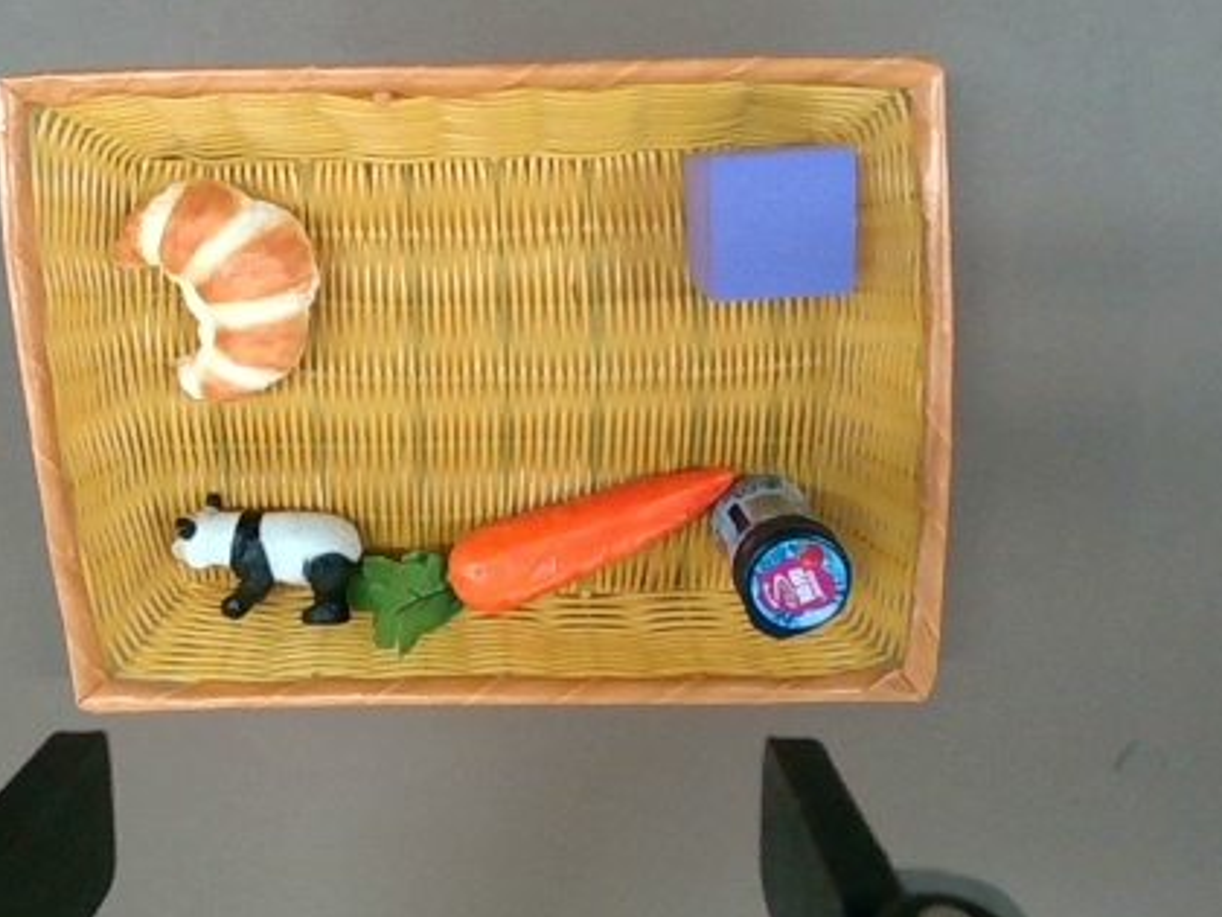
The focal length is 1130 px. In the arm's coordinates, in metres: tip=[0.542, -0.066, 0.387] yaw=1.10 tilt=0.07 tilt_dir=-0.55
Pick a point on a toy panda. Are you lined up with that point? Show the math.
Toy panda: pixel (274, 548)
Spot straight below the gripper: (490, 380)
Error right in the image ≈ -0.102 m
Error up in the image ≈ -0.073 m
Image right, in the arm's axes = (cos(yaw), sin(yaw)) = (cos(1.10), sin(1.10)) = (0.454, 0.891)
Image up, in the arm's axes = (-sin(yaw), cos(yaw)) = (-0.891, 0.454)
Move = error right * image right + error up * image up = -0.102 * (0.454, 0.891) + (-0.073) * (-0.891, 0.454) = (0.019, -0.124) m
New position = tip + move = (0.542, -0.066) + (0.019, -0.124) = (0.561, -0.190) m
Distance to move = sqrt(0.019^2 + (-0.124)^2) = 0.125 m
Lined up (within 0.02 m)? 0.125 >= 0.02, so no
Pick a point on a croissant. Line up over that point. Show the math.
Croissant: pixel (237, 251)
Spot straight below the gripper: (490, 380)
Error right in the image ≈ -0.107 m
Error up in the image ≈ 0.067 m
Image right, in the arm's axes = (cos(yaw), sin(yaw)) = (cos(1.10), sin(1.10)) = (0.454, 0.891)
Image up, in the arm's axes = (-sin(yaw), cos(yaw)) = (-0.891, 0.454)
Move = error right * image right + error up * image up = -0.107 * (0.454, 0.891) + 0.067 * (-0.891, 0.454) = (-0.108, -0.065) m
New position = tip + move = (0.542, -0.066) + (-0.108, -0.065) = (0.434, -0.131) m
Distance to move = sqrt((-0.108)^2 + (-0.065)^2) = 0.126 m
Already lined up (within 0.02 m)? 0.126 >= 0.02, so no
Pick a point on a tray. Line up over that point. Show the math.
Tray: pixel (519, 350)
Spot straight below the gripper: (490, 380)
Error right in the image ≈ 0.015 m
Error up in the image ≈ 0.014 m
Image right, in the arm's axes = (cos(yaw), sin(yaw)) = (cos(1.10), sin(1.10)) = (0.454, 0.891)
Image up, in the arm's axes = (-sin(yaw), cos(yaw)) = (-0.891, 0.454)
Move = error right * image right + error up * image up = 0.015 * (0.454, 0.891) + 0.014 * (-0.891, 0.454) = (-0.006, 0.020) m
New position = tip + move = (0.542, -0.066) + (-0.006, 0.020) = (0.536, -0.046) m
Distance to move = sqrt((-0.006)^2 + 0.020^2) = 0.021 m
Already lined up (within 0.02 m)? 0.021 >= 0.02, so no
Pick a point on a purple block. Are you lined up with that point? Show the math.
Purple block: pixel (772, 213)
Spot straight below the gripper: (490, 380)
Error right in the image ≈ 0.121 m
Error up in the image ≈ 0.078 m
Image right, in the arm's axes = (cos(yaw), sin(yaw)) = (cos(1.10), sin(1.10)) = (0.454, 0.891)
Image up, in the arm's axes = (-sin(yaw), cos(yaw)) = (-0.891, 0.454)
Move = error right * image right + error up * image up = 0.121 * (0.454, 0.891) + 0.078 * (-0.891, 0.454) = (-0.015, 0.143) m
New position = tip + move = (0.542, -0.066) + (-0.015, 0.143) = (0.527, 0.077) m
Distance to move = sqrt((-0.015)^2 + 0.143^2) = 0.144 m
Lined up (within 0.02 m)? 0.144 >= 0.02, so no
